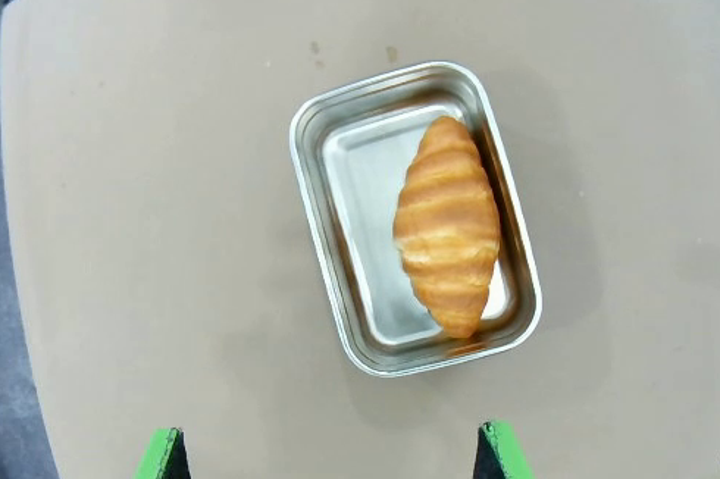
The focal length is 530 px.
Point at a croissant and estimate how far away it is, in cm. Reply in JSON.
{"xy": [447, 227], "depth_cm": 32.2}
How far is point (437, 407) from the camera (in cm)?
38.0
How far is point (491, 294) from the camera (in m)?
0.36
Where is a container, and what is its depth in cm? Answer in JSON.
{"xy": [354, 137], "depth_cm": 37.2}
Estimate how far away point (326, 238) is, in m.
0.34
